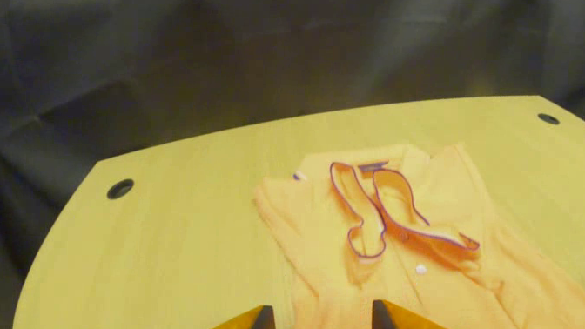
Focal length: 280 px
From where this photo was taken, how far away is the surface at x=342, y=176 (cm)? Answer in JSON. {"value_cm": 29.6}
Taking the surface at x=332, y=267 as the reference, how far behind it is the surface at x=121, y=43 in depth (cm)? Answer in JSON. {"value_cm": 20.3}
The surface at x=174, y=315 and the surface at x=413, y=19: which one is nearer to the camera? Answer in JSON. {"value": "surface at x=174, y=315"}
